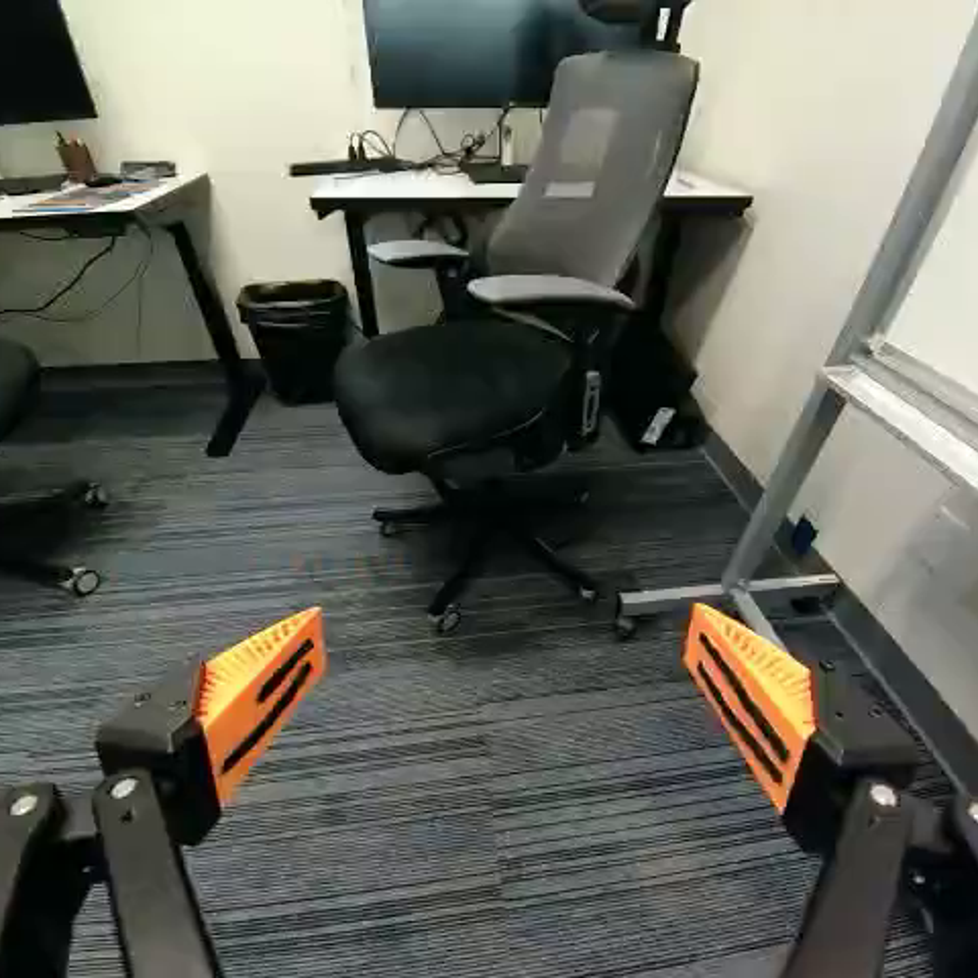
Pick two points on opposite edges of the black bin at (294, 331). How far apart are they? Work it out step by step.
Actual span ≈ 44.7 cm
Edge pixels: (292, 282), (299, 402)
Span in pixels = √((299 - 292)² + (402 - 282)²) = 120 px
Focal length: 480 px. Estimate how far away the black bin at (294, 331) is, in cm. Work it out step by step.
Depth = focal length × actual span / span in pixels = 480 × 44.7 / 120 = 178.8 cm
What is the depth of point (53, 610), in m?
1.175
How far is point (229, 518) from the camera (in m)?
1.439
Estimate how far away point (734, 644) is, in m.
0.149
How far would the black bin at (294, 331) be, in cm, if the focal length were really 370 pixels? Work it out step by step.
Depth = focal length × actual span / span in pixels = 370 × 44.7 / 120 = 137.8 cm
